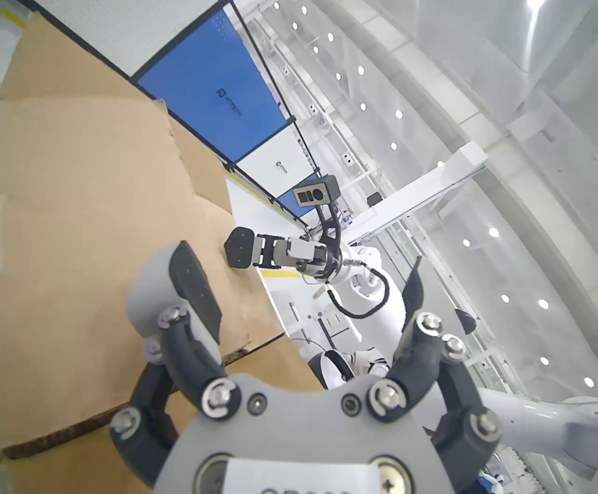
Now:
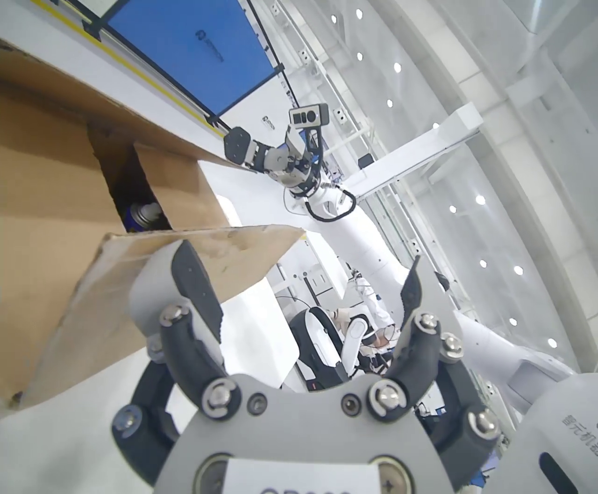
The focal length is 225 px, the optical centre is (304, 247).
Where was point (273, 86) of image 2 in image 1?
[285, 135]
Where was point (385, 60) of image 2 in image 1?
[387, 108]
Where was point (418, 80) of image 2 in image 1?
[419, 124]
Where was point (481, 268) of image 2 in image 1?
[504, 303]
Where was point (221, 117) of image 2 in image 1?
[238, 163]
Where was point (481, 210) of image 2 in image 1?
[496, 242]
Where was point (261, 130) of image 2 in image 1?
[275, 173]
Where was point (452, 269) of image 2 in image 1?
[473, 305]
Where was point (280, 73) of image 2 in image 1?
[292, 124]
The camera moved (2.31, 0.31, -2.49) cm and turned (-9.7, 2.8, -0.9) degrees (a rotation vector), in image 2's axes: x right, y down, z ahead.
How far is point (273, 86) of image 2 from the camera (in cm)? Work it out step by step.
Match in image 1: (285, 135)
Lens distortion: small
Without the rotation = (285, 135) rotated by (9.7, -2.8, 0.9) degrees = (273, 81)
Shift in y = 81 − 86 = -5 px, too small to triangulate
Depth ≈ 272.8 cm
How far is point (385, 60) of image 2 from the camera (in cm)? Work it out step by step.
Match in image 1: (387, 108)
Lens distortion: too large to triangulate
Depth ≈ 578.9 cm
